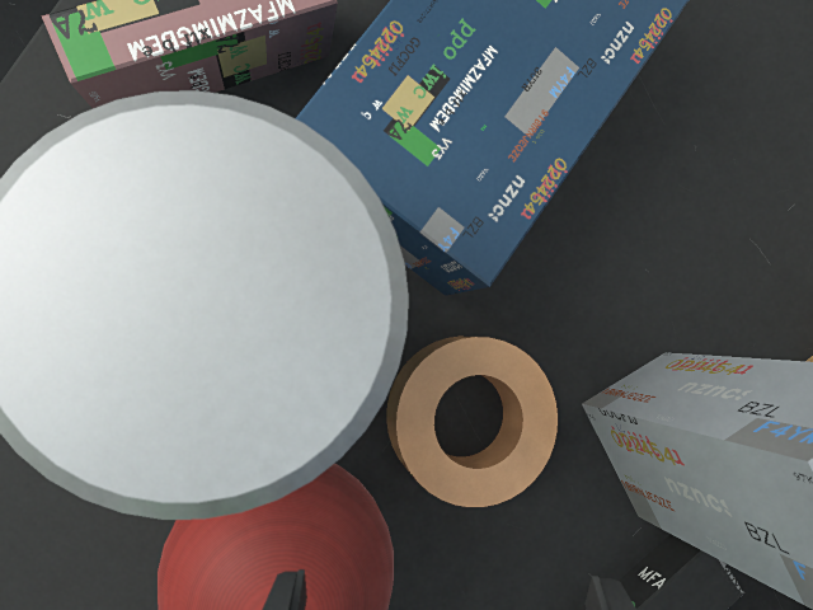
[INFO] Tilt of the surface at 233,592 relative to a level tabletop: 23 degrees
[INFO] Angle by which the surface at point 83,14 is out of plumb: 89 degrees
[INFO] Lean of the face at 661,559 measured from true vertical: 0 degrees
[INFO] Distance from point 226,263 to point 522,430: 5 in
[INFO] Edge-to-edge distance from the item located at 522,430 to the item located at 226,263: 1 in
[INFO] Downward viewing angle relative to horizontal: 78 degrees
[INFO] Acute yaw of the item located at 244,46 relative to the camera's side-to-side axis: 23 degrees
